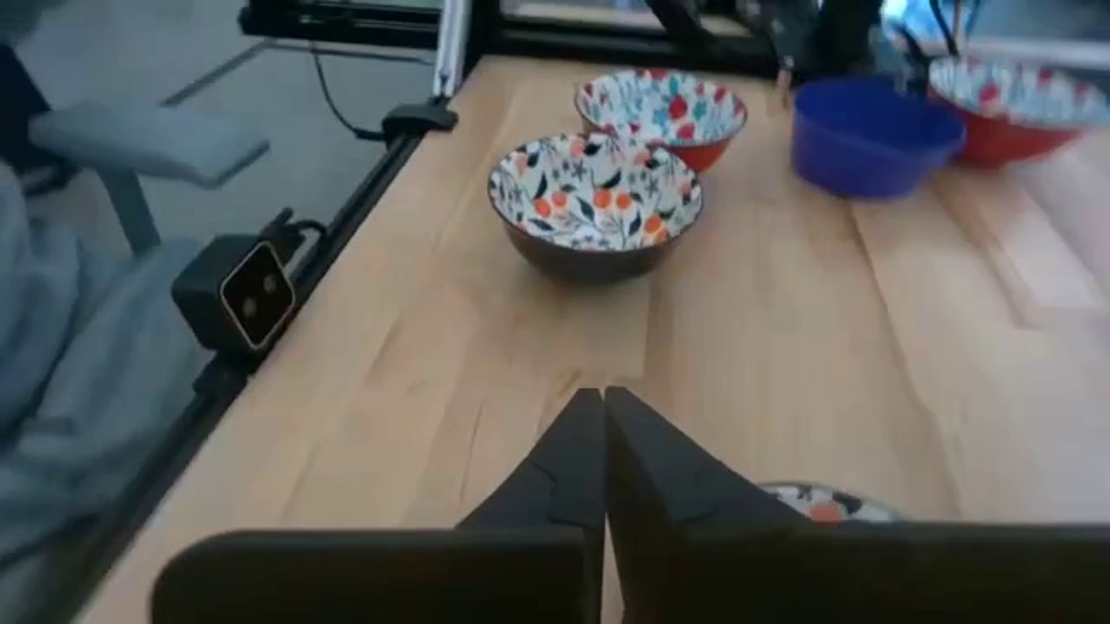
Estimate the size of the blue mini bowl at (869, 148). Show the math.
True span ≈ 11.6 cm
Edge pixels: (793, 137), (963, 137)
Span in the image = 963 − 793 = 170 px
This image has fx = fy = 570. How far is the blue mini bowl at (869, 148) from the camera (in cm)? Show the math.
Distance = focal length × true span / span in the image = 570 × 11.6 / 170 = 38.9 cm
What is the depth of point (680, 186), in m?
0.33
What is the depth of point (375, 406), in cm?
27.3
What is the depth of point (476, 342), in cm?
30.4
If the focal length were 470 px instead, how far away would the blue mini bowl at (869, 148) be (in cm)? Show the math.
Distance = focal length × true span / span in the image = 470 × 11.6 / 170 = 32.1 cm
